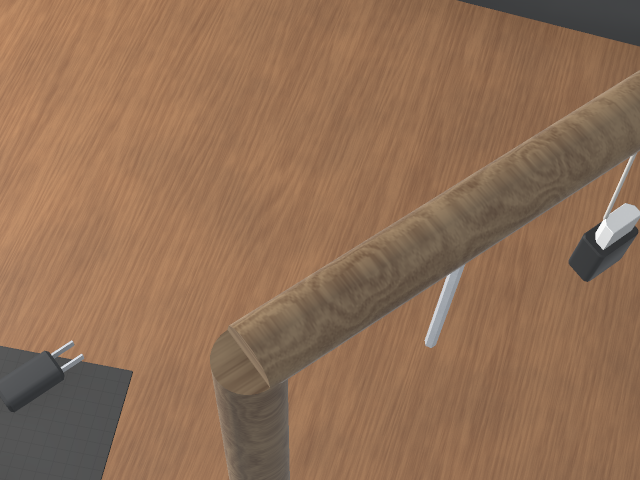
Find the depth of point (563,139). In cm, please.
Answer: 39.1
How far are the charger located at (34,378) and the plug located at (605,243) from each other in cm?
Answer: 45.0
How far apart are point (80,14) and point (167,458) in real space, point to point in cm?
Answer: 39.4
